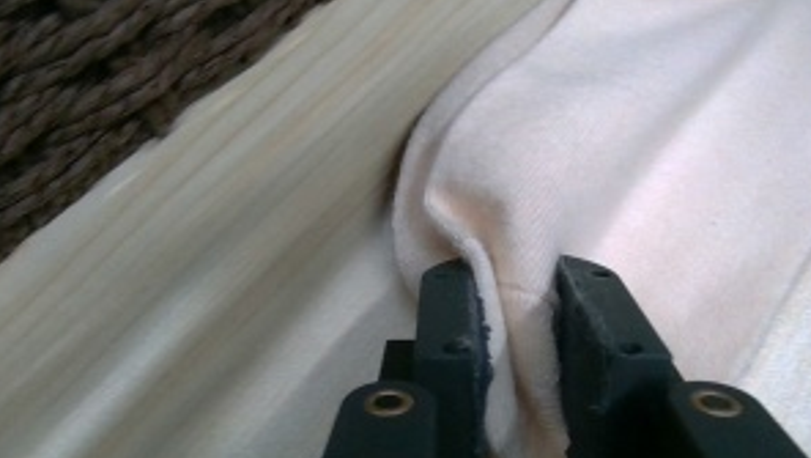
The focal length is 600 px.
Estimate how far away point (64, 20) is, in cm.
9.5
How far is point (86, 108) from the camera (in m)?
0.103
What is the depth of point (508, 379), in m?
0.091
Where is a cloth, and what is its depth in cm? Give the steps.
Pixel: (642, 141)
Edges: (466, 70), (790, 281)
Span in pixels = √((790 − 466)² + (281 − 70)²) = 387 px
Actual span ≈ 7.7 cm
Depth = focal length × actual span ÷ span in pixels = 600 × 7.7 ÷ 387 = 11.9 cm
